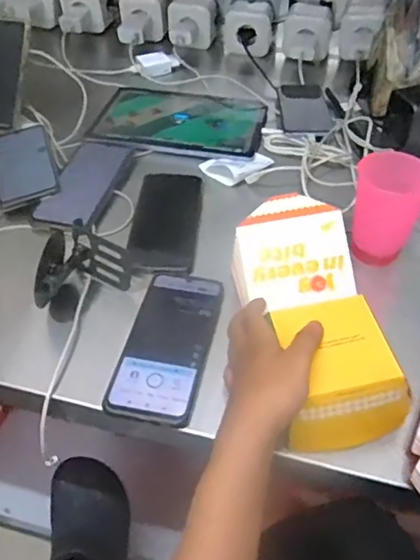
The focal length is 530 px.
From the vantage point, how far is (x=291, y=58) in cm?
106.0

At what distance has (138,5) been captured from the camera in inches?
41.71

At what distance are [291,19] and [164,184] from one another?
0.594 m

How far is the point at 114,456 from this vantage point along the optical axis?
0.961m

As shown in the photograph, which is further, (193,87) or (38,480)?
(38,480)

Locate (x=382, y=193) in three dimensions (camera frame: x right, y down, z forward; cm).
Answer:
(19.4, -9.7, 58.6)

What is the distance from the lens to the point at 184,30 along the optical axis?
1052mm

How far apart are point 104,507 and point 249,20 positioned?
3.130 ft

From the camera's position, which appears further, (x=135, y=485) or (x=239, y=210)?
(x=135, y=485)

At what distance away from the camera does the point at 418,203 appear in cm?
57.6

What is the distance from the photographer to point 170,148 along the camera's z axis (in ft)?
2.614

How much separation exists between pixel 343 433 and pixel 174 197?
0.372m

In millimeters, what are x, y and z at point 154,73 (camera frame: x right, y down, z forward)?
(-105, -392, 990)

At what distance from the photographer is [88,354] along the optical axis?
0.699 m

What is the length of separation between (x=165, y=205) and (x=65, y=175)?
0.484 feet

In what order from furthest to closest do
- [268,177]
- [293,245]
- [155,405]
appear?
[268,177]
[293,245]
[155,405]

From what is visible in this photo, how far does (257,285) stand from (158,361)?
0.395ft

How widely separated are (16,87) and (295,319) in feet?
1.989

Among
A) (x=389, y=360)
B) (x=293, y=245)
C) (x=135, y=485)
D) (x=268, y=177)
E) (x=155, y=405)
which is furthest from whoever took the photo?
(x=135, y=485)

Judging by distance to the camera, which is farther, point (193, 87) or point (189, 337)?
point (193, 87)

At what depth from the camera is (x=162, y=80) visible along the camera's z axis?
3.271 ft

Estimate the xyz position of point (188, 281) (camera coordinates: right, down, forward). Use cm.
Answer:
(-2.3, 0.1, 58.3)

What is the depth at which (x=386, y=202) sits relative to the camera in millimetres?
586
